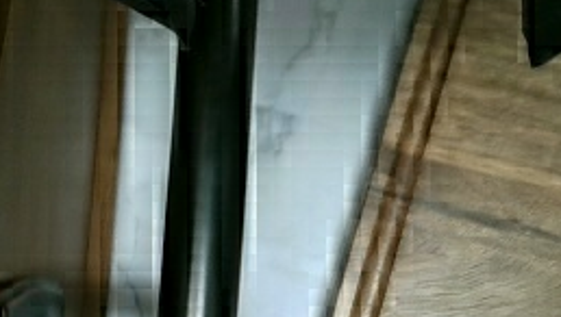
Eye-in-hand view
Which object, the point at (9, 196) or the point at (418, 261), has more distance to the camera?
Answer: The point at (418, 261).
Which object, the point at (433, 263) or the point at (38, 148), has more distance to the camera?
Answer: The point at (433, 263).
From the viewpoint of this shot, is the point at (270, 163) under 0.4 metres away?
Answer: Yes.
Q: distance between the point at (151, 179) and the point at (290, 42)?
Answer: 0.075 metres.
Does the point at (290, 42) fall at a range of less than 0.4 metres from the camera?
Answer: Yes.
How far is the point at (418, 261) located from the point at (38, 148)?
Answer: 0.133 metres.
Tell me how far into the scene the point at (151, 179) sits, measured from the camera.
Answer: 0.257 metres.
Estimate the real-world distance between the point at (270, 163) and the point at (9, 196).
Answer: 0.111 metres.
